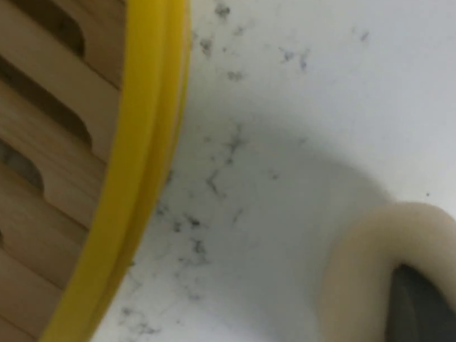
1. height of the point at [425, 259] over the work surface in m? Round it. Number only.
0.03
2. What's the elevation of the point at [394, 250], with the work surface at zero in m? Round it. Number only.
0.02
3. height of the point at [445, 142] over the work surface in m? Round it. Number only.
0.00
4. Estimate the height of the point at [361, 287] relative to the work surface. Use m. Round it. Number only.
0.02
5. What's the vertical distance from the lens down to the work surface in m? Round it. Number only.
0.14
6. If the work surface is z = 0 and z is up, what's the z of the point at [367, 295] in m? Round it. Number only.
0.02
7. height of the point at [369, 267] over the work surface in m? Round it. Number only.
0.02
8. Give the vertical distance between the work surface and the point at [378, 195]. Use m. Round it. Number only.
0.00
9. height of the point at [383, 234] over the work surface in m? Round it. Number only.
0.02
